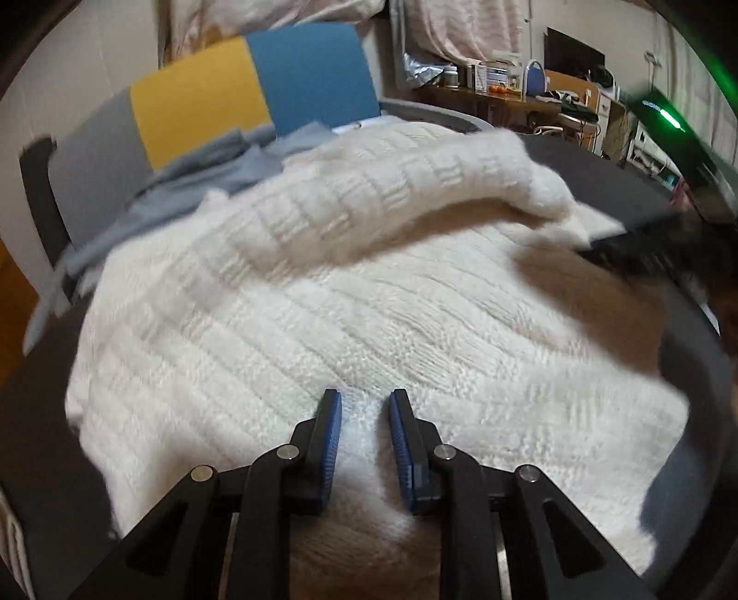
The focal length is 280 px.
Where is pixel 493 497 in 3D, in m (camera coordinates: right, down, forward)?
(0.037, 0.049, 0.063)

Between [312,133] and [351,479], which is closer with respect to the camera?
[351,479]

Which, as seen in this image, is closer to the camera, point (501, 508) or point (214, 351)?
point (501, 508)

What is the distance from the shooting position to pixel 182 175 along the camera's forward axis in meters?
0.554

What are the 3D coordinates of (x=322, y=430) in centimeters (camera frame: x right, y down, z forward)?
(-1.4, 3.6, 8.9)

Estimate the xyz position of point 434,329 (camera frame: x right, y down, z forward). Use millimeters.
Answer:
(34, 3, 134)

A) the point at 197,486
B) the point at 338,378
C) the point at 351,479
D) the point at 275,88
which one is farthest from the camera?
the point at 275,88

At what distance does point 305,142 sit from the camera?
587mm

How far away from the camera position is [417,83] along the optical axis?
0.890m

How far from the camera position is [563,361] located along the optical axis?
0.391 feet

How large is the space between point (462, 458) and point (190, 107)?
0.937m

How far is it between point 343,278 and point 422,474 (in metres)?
0.117

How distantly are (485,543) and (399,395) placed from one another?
0.069 meters

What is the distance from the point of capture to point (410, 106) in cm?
67.5

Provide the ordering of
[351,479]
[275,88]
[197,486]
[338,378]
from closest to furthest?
1. [197,486]
2. [351,479]
3. [338,378]
4. [275,88]

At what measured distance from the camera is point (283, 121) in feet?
2.194

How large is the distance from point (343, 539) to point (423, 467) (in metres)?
0.042

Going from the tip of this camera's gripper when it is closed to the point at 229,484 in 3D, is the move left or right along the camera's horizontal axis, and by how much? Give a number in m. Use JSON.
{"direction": "left", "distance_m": 0.039}

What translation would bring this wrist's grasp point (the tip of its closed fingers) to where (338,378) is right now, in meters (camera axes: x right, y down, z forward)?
(-0.011, -0.010, -0.006)

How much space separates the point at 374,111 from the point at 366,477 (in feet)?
3.376

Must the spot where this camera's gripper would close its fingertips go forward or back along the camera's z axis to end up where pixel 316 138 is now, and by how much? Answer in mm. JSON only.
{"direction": "forward", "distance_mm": 464}

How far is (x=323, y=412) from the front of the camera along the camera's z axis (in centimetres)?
9.9

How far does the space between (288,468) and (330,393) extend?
0.141 ft

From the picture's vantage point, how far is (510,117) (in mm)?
770

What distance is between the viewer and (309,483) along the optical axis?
6.9cm

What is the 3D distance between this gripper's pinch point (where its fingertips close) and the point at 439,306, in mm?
59

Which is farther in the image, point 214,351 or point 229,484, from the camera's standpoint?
point 214,351
